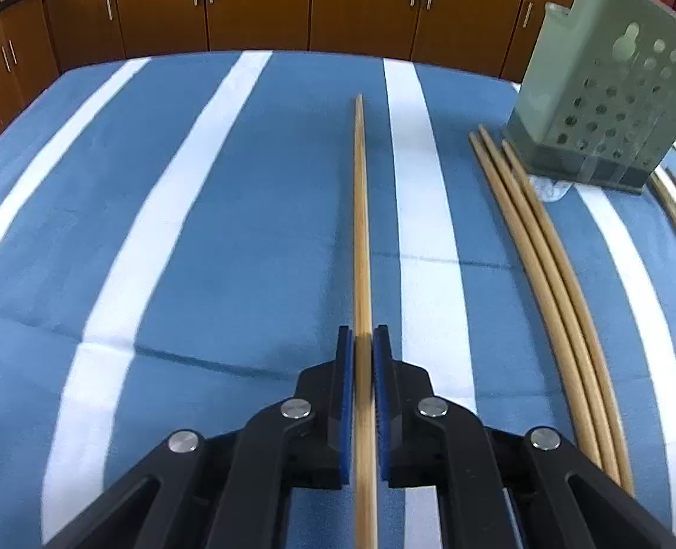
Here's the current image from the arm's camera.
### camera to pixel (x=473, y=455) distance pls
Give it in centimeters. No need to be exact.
Approx. 6 cm.

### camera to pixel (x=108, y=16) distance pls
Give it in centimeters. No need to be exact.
Approx. 91 cm.

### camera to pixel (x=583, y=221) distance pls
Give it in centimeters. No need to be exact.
Approx. 19 cm.

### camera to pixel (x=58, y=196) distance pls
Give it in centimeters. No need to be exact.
Approx. 17 cm.

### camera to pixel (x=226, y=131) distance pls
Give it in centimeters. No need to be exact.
Approx. 21 cm.

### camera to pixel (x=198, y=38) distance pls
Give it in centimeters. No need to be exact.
Approx. 106 cm.

